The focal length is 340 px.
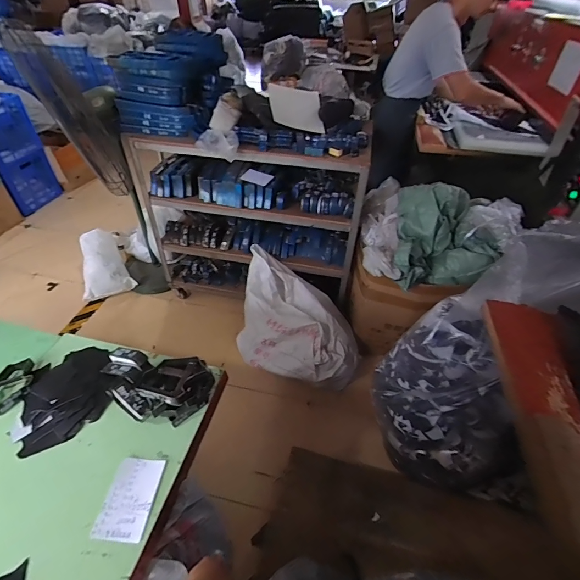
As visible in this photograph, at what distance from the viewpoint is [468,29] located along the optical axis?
218.3 centimetres

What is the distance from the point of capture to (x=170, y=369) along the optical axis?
832mm

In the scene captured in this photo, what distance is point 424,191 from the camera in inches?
55.48

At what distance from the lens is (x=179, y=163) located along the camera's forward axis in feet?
5.728

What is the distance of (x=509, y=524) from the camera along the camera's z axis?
3.758 ft

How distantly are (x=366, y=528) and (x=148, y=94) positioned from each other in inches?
74.70

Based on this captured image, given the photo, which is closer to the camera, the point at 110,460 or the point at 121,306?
the point at 110,460

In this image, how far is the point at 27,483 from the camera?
2.421 feet

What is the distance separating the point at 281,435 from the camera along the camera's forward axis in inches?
60.52

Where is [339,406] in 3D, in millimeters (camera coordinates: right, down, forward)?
(245, 574, 1671)

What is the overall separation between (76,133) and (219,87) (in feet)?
2.349

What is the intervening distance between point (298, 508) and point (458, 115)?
1800mm

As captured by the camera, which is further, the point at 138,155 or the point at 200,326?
the point at 200,326

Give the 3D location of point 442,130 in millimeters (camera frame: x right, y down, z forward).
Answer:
(700, -733, 1561)

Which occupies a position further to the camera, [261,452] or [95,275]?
[95,275]

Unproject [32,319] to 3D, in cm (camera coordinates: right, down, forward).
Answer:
(-157.2, 18.2, 207.1)

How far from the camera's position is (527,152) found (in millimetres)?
1416

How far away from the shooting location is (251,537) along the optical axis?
1243mm

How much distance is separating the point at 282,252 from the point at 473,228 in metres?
0.920

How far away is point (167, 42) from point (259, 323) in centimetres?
132.4

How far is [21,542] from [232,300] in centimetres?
149.8

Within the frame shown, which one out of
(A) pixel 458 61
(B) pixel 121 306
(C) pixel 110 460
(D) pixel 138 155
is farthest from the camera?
(B) pixel 121 306

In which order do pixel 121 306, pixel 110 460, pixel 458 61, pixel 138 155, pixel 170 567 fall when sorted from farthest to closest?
1. pixel 121 306
2. pixel 138 155
3. pixel 458 61
4. pixel 110 460
5. pixel 170 567
